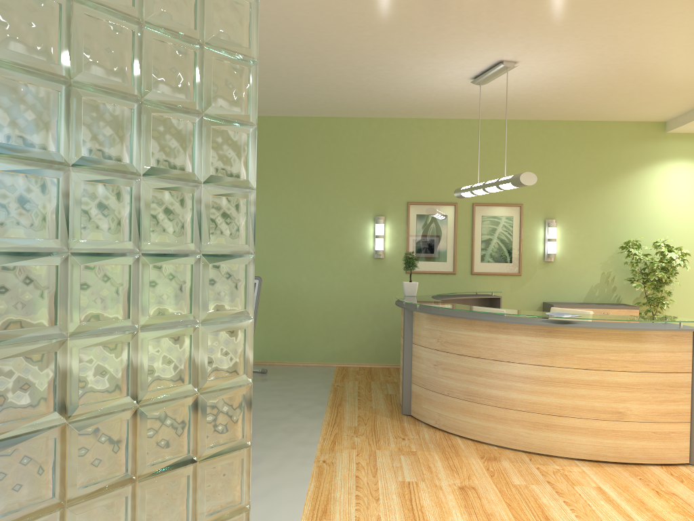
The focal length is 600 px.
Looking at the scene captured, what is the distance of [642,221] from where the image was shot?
8.34m

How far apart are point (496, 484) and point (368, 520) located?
110 centimetres

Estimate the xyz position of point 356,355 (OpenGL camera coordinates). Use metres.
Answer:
(0.13, -1.33, -8.46)

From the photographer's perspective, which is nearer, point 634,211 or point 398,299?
point 398,299

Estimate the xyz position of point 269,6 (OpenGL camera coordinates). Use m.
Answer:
(-0.60, 1.96, -4.65)

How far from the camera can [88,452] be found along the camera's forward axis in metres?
1.47

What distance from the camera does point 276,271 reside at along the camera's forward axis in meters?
8.47

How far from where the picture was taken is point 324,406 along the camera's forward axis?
6259mm

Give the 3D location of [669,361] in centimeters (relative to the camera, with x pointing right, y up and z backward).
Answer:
(250, -78, -466)

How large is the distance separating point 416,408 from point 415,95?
367cm

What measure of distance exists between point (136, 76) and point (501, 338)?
4086 millimetres

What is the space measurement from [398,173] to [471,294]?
1958 millimetres

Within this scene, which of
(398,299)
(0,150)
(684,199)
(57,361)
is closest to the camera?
(0,150)

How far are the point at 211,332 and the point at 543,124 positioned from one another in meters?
7.60

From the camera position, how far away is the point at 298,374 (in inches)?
309

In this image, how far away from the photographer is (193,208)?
170cm

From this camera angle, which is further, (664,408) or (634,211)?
(634,211)

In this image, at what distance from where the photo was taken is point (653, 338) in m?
4.65

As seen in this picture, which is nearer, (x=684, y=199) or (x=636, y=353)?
(x=636, y=353)

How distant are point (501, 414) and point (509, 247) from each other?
3.80 m

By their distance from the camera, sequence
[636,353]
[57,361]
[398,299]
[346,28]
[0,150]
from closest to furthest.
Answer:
[0,150], [57,361], [636,353], [346,28], [398,299]

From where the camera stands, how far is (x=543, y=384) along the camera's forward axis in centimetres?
484

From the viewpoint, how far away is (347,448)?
16.2ft
